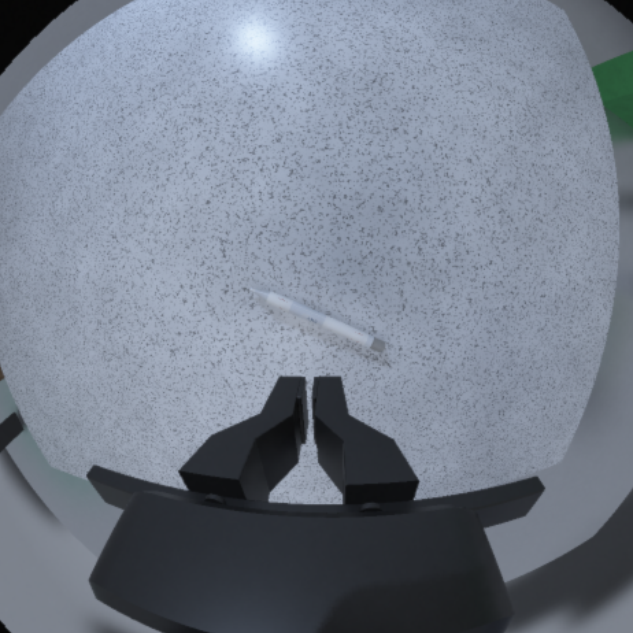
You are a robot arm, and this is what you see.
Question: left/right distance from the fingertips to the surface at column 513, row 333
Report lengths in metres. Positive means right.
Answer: 0.172

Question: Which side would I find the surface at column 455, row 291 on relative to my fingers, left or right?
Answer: right

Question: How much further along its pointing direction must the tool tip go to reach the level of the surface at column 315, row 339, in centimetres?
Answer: 10.6

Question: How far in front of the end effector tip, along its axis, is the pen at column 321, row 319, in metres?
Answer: 0.097

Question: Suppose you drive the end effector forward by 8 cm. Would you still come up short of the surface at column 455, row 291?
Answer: yes

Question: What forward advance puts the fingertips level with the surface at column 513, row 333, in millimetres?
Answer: 109

